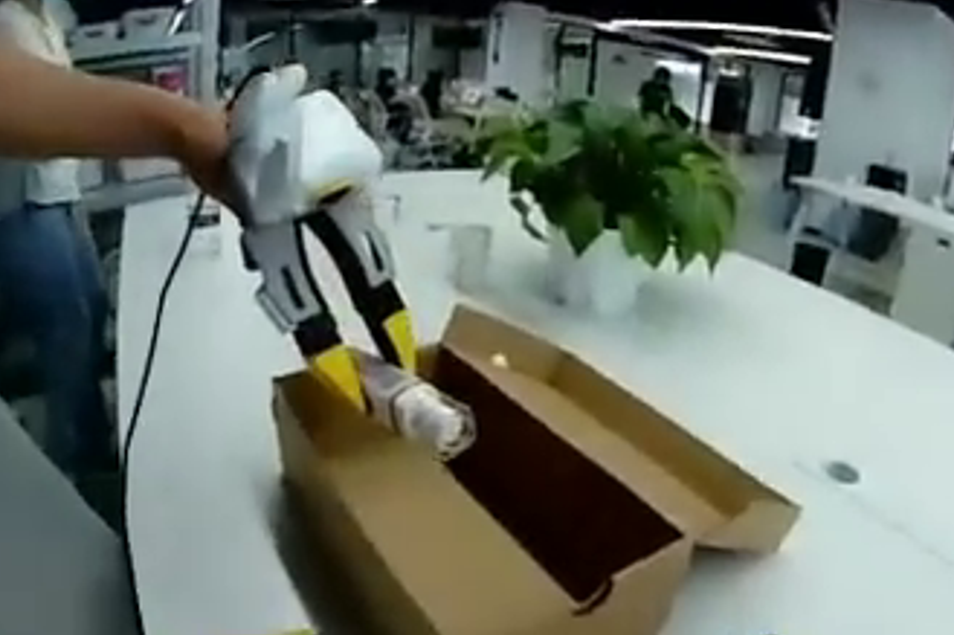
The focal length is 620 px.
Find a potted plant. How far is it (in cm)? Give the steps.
Location: (630, 192)
Edges: (567, 102), (661, 262)
Apparent size = √((661 - 567)² + (262 - 102)²) = 186 px
Physical size ≈ 24.5 cm
Depth = focal length × physical size / apparent size = 620 × 24.5 / 186 = 81.7 cm
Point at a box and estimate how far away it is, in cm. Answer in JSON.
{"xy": [508, 569], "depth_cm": 40.7}
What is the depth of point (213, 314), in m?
0.757
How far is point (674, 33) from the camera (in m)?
5.608
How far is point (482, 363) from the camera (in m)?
0.543
